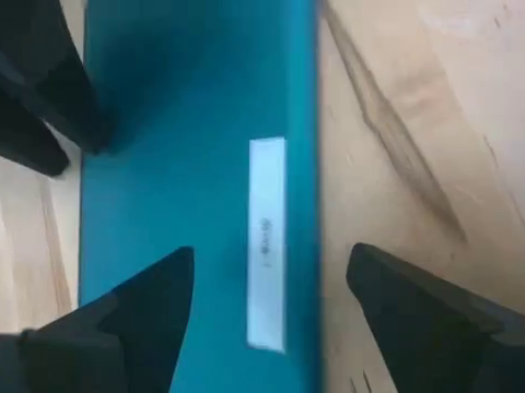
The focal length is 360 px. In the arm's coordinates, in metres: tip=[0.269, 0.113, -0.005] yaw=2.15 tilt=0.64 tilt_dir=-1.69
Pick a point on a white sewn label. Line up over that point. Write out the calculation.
White sewn label: at (265, 240)
Spot straight below the gripper: (282, 257)
Gap right in the image ≈ -0.007 m
Gap up in the image ≈ 0.004 m
Image right, in the arm's axes = (cos(yaw), sin(yaw)) = (cos(2.15), sin(2.15)) = (-0.547, 0.837)
Image up, in the arm's axes = (-sin(yaw), cos(yaw)) = (-0.837, -0.547)
Move = gap right × image right + gap up × image up = -0.007 × (-0.547, 0.837) + 0.004 × (-0.837, -0.547) = (0.000, -0.008) m
New position = tip + move = (0.269, 0.113) + (0.000, -0.008) = (0.269, 0.105) m
Length of the move = √(0.000² + (-0.008)²) = 0.008 m
Lined up already (within 0.02 m)? 0.008 < 0.02, so yes
